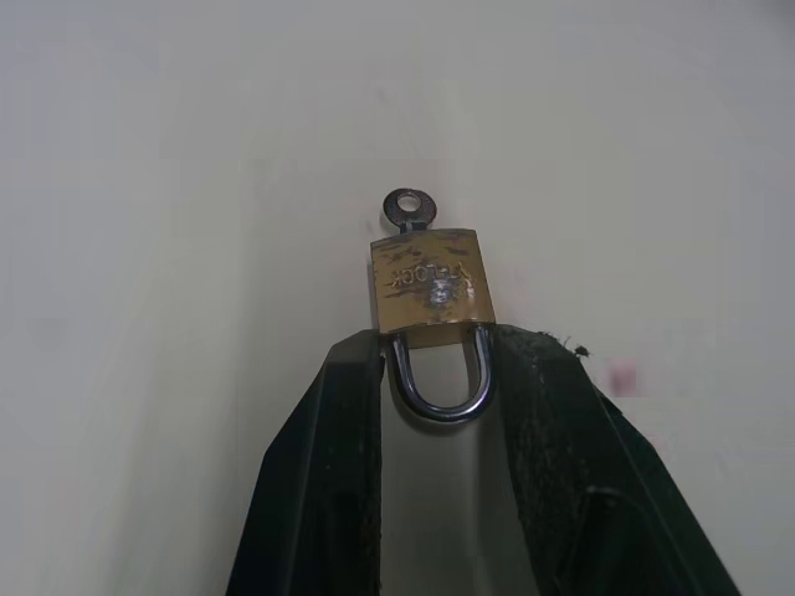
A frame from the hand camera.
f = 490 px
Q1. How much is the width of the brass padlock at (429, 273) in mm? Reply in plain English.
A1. Just about 22 mm.

